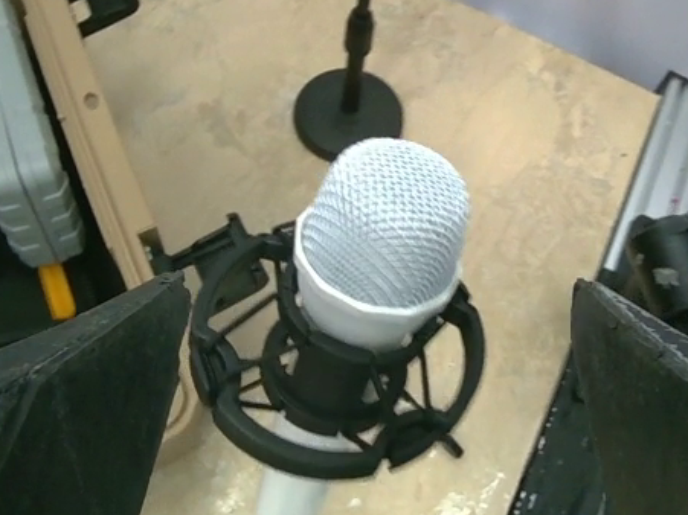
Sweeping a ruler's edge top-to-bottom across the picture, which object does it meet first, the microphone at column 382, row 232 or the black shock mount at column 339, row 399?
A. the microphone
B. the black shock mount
A.
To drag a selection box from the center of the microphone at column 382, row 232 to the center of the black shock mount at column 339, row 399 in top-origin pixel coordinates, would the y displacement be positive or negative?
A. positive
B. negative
A.
